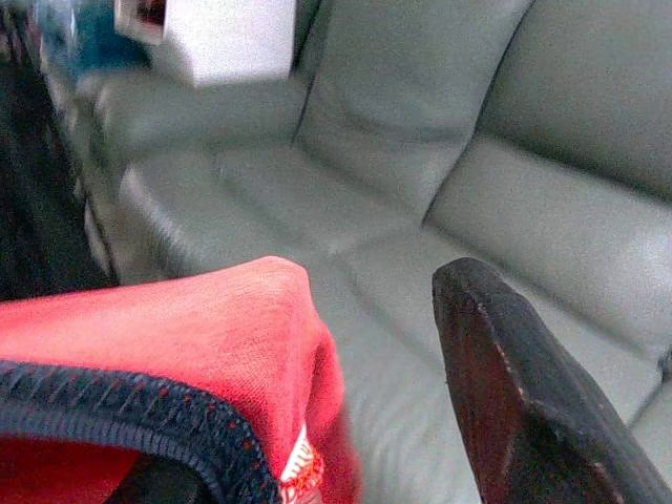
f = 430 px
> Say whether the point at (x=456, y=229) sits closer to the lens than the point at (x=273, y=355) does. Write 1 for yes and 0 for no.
0
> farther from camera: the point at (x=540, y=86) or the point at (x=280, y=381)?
point at (x=540, y=86)
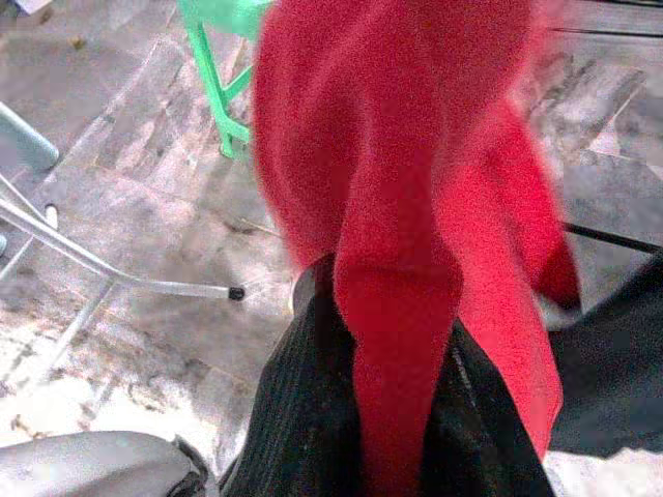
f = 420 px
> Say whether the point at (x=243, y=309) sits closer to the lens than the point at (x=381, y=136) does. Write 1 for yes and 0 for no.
0
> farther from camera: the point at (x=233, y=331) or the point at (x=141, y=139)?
point at (x=141, y=139)
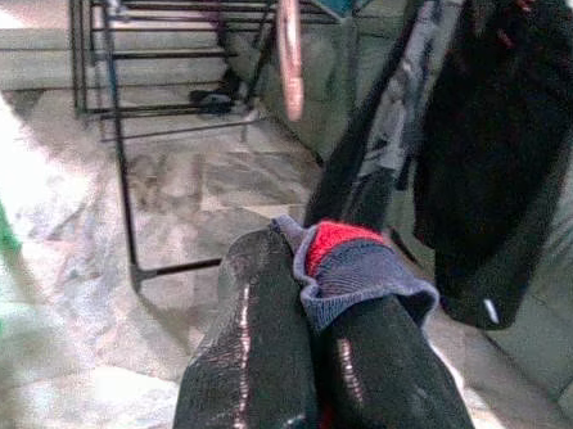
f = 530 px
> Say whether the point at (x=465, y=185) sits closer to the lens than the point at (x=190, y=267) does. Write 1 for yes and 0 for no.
1
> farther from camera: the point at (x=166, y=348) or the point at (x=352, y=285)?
point at (x=166, y=348)
